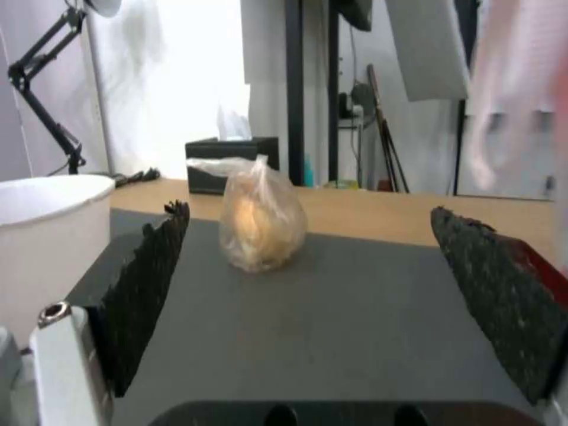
### Which is the more faraway one, the bag seen at (260, 221) or pixel (539, 366)?
The bag seen at (260, 221).

### Which is the more faraway one, pixel (416, 235) or pixel (269, 286)?
Pixel (416, 235).

### Which is the more faraway one, pixel (400, 213) or pixel (381, 71)?
Pixel (381, 71).

### Which is the more faraway one, pixel (89, 177) or pixel (319, 116)?
Pixel (319, 116).

### What distance separates the bag seen at (260, 221) from pixel (89, 177)?
25 cm.

### Could you work out the distance between pixel (416, 235) and pixel (539, 366)?
40 cm.

